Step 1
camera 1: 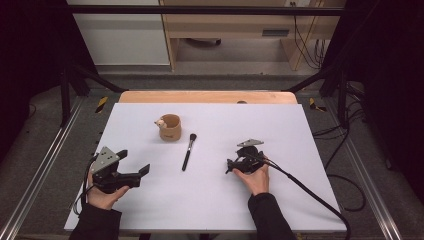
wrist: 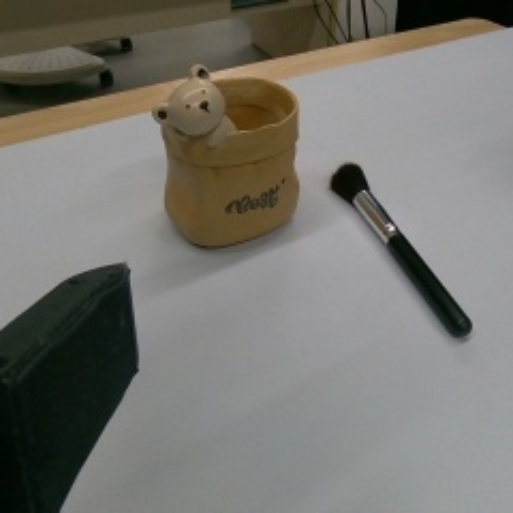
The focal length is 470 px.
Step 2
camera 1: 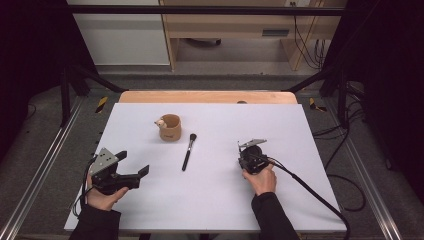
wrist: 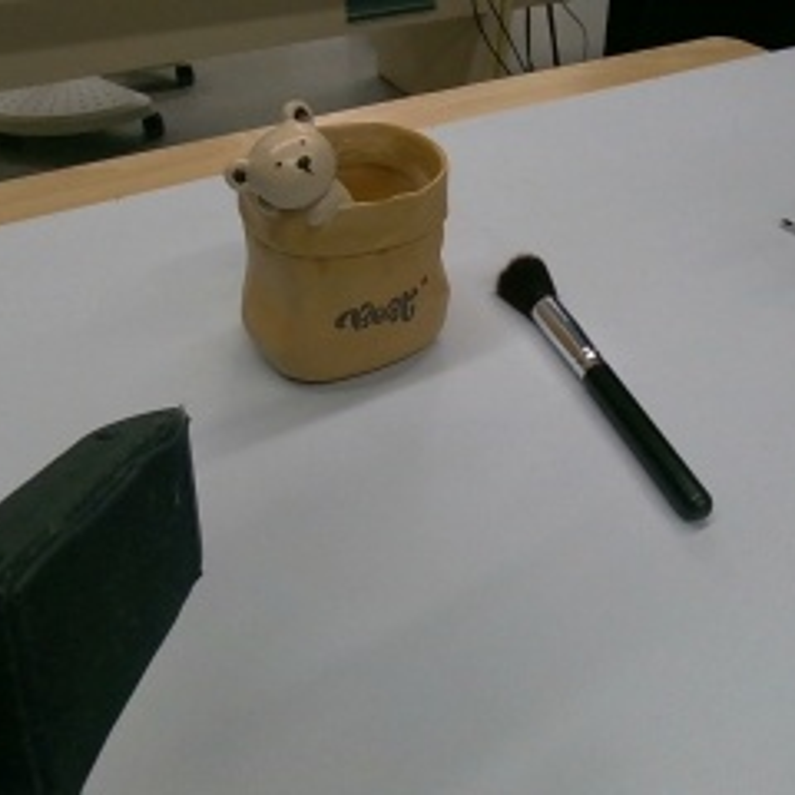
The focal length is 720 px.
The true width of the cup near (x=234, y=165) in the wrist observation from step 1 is 7.2 centimeters.
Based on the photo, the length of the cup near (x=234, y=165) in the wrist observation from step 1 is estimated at 10.1 centimeters.
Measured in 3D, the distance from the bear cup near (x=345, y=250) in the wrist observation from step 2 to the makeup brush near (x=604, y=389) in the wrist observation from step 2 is 11.2 centimeters.
